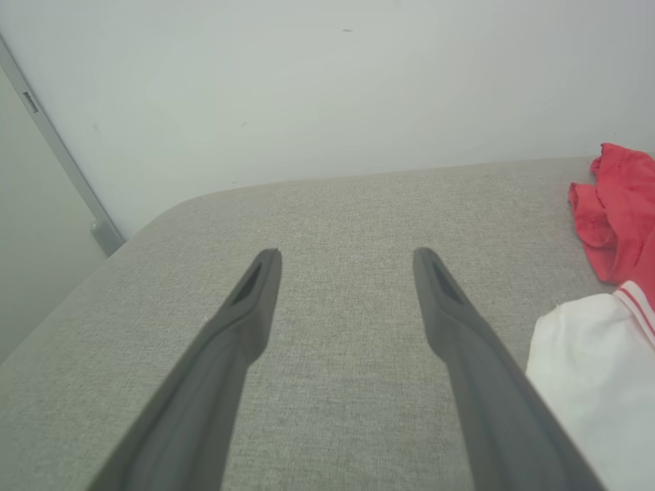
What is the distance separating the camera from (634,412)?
0.479 feet

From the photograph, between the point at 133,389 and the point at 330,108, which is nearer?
the point at 133,389

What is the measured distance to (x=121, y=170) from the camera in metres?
0.732

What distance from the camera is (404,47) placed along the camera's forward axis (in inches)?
19.07

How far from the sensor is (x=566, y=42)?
43.3 centimetres

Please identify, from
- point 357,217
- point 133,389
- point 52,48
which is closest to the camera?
point 133,389

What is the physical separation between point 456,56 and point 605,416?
1.634 ft

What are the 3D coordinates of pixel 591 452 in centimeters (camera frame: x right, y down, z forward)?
(12.1, 9.6, 14.0)

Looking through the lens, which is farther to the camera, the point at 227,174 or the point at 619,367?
the point at 227,174

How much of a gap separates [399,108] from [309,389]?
47.9 cm

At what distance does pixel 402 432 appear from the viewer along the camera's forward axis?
0.169 metres

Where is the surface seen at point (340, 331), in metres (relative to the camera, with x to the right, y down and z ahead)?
(0.009, 0.057, 0.225)

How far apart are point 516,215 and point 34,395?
1.327 feet

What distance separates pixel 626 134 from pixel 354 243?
52.9cm

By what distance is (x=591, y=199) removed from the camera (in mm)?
246

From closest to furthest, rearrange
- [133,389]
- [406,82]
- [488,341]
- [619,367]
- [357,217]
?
[488,341]
[619,367]
[133,389]
[357,217]
[406,82]

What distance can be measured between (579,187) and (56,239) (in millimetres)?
874

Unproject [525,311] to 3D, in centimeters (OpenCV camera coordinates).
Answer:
(12.6, 4.2, 20.3)

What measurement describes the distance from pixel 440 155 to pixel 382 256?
0.372m

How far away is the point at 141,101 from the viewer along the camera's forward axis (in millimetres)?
624

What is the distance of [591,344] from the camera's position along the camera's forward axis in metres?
0.159

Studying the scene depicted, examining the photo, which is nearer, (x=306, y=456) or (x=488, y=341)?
(x=488, y=341)

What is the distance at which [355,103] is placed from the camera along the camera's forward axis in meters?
0.550
